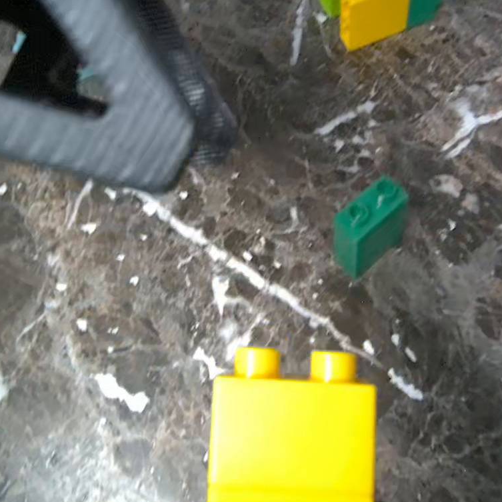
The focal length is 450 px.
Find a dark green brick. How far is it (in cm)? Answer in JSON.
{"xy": [372, 220], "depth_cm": 19.4}
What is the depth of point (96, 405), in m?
0.22
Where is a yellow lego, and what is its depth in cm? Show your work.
Location: (292, 431)
Edges: (208, 477), (373, 482)
Apparent span = sqrt((373 - 208)^2 + (482 - 477)^2) = 165 px
Actual span: about 3.1 cm
Depth = focal length * actual span / apparent span = 450 * 3.1 / 165 = 8.5 cm
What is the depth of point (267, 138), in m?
0.27
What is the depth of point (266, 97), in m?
0.28
